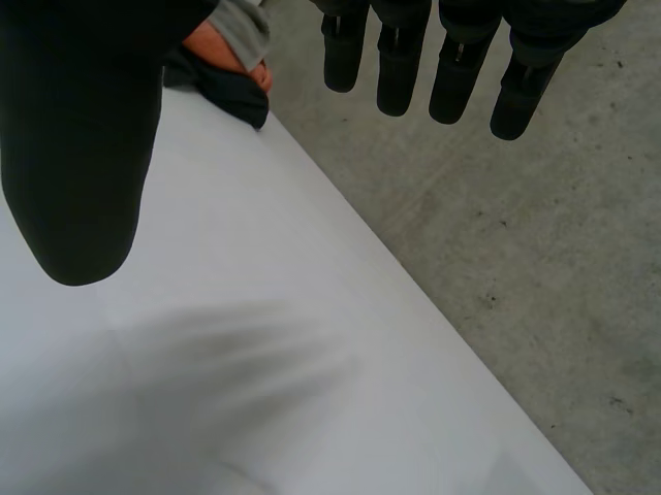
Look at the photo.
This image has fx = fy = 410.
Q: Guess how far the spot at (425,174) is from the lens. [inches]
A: 27.4 inches
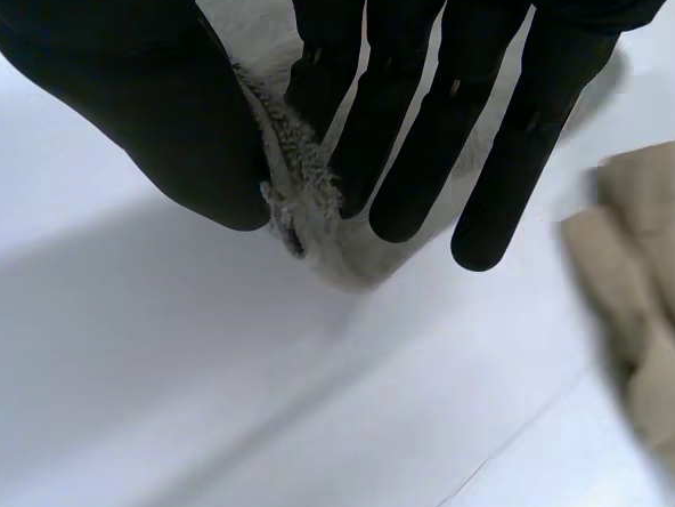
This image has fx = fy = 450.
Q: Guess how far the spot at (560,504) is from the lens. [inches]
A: 10.5 inches
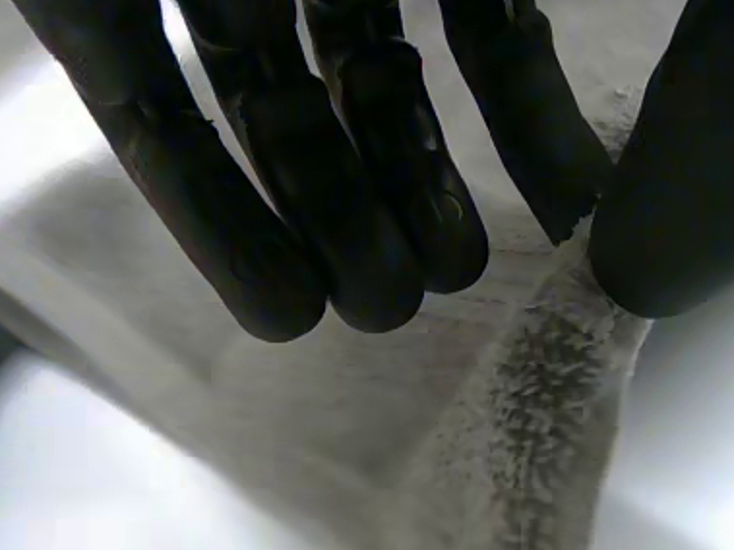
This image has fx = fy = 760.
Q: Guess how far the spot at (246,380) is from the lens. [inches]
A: 11.4 inches
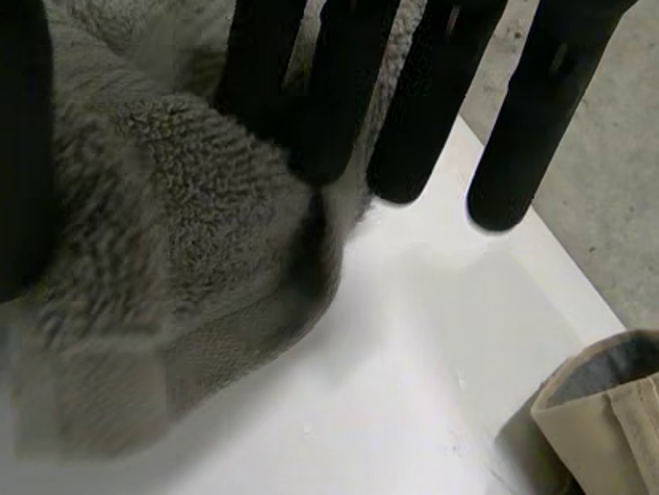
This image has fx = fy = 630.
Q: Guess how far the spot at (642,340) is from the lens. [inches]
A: 12.9 inches
